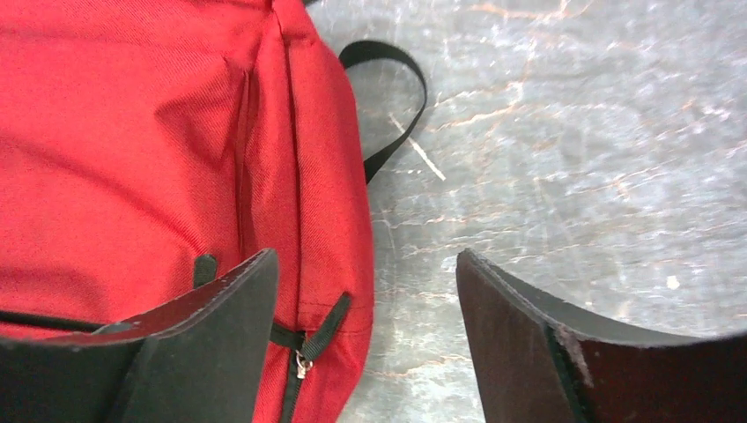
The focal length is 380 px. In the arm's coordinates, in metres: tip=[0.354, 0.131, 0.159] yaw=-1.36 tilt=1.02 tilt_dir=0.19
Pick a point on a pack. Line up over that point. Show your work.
Pack: pixel (188, 238)
Going straight down, the gripper lands at: (364, 259)
Offset right in the picture ≈ -0.091 m
Offset up in the picture ≈ 0.010 m
Picture right, in the arm's axes = (cos(yaw), sin(yaw)) = (cos(-1.36), sin(-1.36)) = (0.209, -0.978)
Picture up, in the arm's axes = (-sin(yaw), cos(yaw)) = (0.978, 0.209)
Move = offset right * picture right + offset up * picture up = -0.091 * (0.209, -0.978) + 0.010 * (0.978, 0.209) = (-0.009, 0.091) m
Target = tip + move = (0.354, 0.131) + (-0.009, 0.091) = (0.345, 0.222) m
Length of the move = sqrt((-0.009)^2 + 0.091^2) = 0.091 m
Lined up before moving (within 0.02 m)? 0.091 >= 0.02, so no
